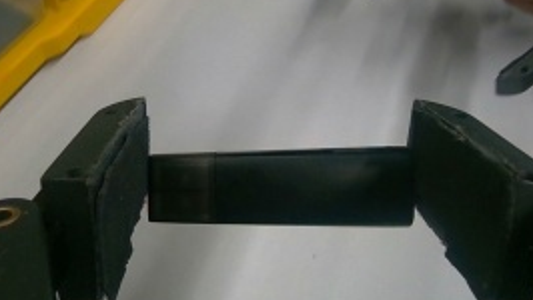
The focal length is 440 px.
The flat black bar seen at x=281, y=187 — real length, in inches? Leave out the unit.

2.1

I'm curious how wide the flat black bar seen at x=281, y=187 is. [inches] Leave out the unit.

0.6

